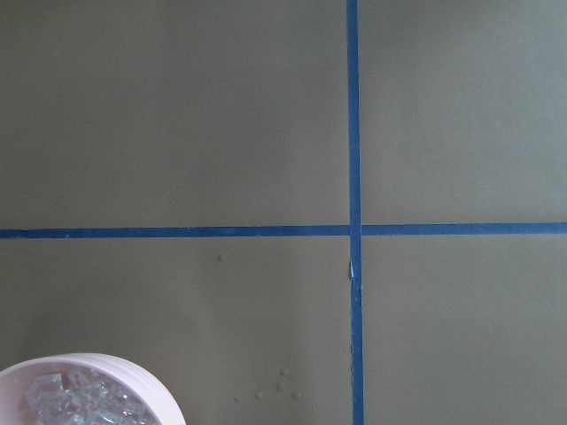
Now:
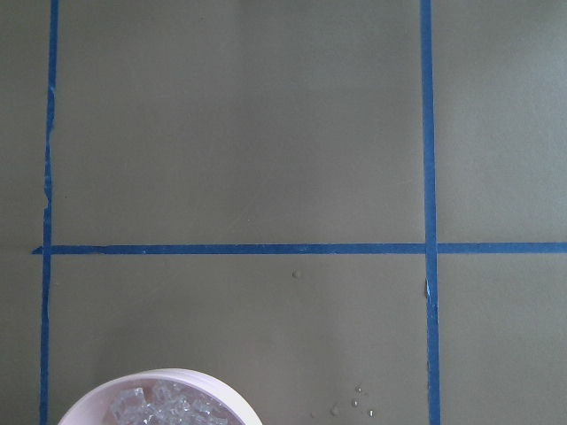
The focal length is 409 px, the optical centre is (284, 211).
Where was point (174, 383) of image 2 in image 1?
[91, 369]
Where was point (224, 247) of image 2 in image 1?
[149, 230]
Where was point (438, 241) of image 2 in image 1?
[362, 222]
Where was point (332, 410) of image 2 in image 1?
[256, 394]
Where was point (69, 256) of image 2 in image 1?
out of view
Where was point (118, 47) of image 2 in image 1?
[41, 24]
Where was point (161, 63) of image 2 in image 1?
[85, 41]
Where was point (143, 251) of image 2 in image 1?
[67, 235]
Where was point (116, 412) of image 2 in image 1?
[31, 398]
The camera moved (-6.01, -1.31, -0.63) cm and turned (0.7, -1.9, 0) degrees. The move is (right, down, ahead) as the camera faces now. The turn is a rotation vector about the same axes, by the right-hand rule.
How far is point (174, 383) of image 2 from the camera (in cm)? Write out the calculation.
Match in image 1: (91, 369)
Lens distortion: small
With the camera's turn undone = (91, 369) rotated by (-0.7, 1.9, 0) degrees = (106, 372)
Parallax in x = 106 - 174 = -68 px
Pixels from centre = 106 - 284 = -178 px
Depth = (focal length * move right - pixels from centre * move ahead) / parallax = (409 * (-6.01) - (-178) * (-0.63)) / (-68) = (-2458.09 - 112.14) / (-68) = -2570.23 / (-68) = 37.8 cm
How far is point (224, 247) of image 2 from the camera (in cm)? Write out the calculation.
Match in image 1: (149, 230)
Lens distortion: small
With the camera's turn undone = (149, 230) rotated by (-0.7, 1.9, 0) degrees = (164, 235)
Parallax in x = 164 - 224 = -60 px
Pixels from centre = 164 - 284 = -120 px
Depth = (focal length * move right - pixels from centre * move ahead) / parallax = (409 * (-6.01) - (-120) * (-0.63)) / (-60) = (-2458.09 - 75.6) / (-60) = -2533.69 / (-60) = 42.2 cm
